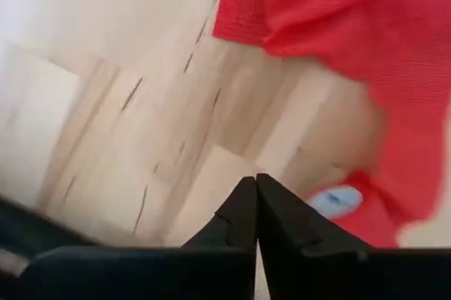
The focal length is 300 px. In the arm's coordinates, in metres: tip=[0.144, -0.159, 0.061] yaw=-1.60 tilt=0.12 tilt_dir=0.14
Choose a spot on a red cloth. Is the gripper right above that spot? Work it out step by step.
Red cloth: at (382, 22)
Going straight down, the gripper lands at: (244, 136)
Error right in the picture ≈ 0.078 m
Error up in the picture ≈ 0.069 m
Picture right, in the arm's axes = (cos(yaw), sin(yaw)) = (cos(-1.60), sin(-1.60)) = (-0.029, -1.000)
Picture up, in the arm's axes = (-sin(yaw), cos(yaw)) = (1.000, -0.029)
Move = error right × picture right + error up × picture up = 0.078 × (-0.029, -1.000) + 0.069 × (1.000, -0.029) = (0.067, -0.080) m
New position = tip + move = (0.144, -0.159) + (0.067, -0.080) = (0.211, -0.239) m
Distance to move = √(0.067² + (-0.080)²) = 0.104 m
Lined up (within 0.02 m)? 0.104 ≥ 0.02, so no
